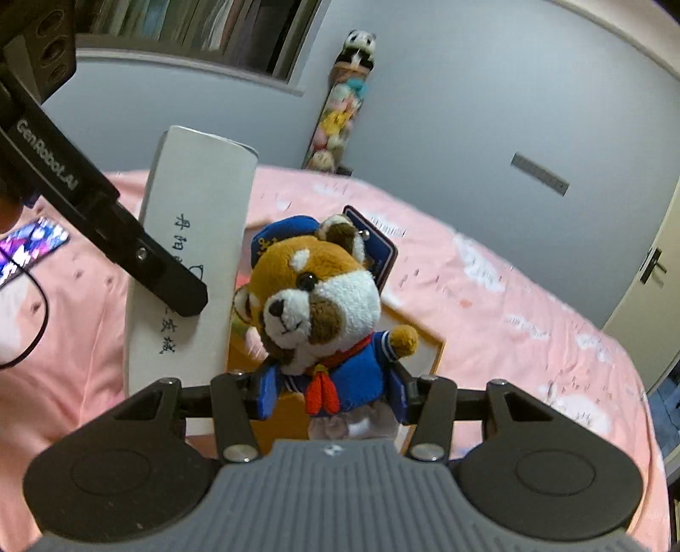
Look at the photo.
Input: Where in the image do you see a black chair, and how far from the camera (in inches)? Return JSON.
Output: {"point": null, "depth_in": null}
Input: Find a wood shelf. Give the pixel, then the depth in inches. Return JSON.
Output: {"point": null, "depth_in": null}
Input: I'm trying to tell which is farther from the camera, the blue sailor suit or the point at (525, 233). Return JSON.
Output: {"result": "point at (525, 233)"}
